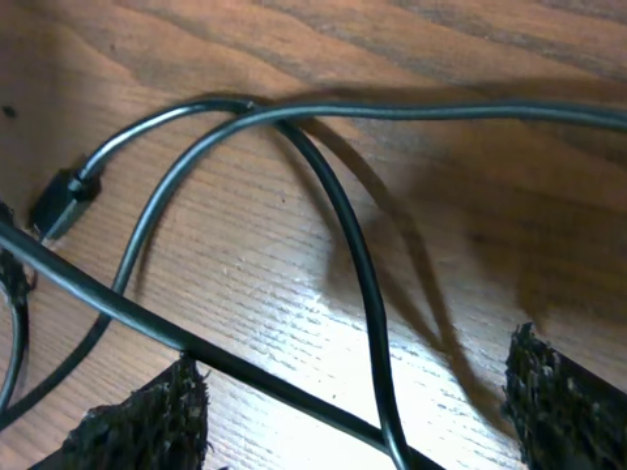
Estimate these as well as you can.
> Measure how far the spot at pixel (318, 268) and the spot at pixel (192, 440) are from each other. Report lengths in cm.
Somewhere around 5.8 centimeters.
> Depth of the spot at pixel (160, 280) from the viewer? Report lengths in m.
0.156 meters from the camera.
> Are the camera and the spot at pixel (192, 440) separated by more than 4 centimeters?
Yes
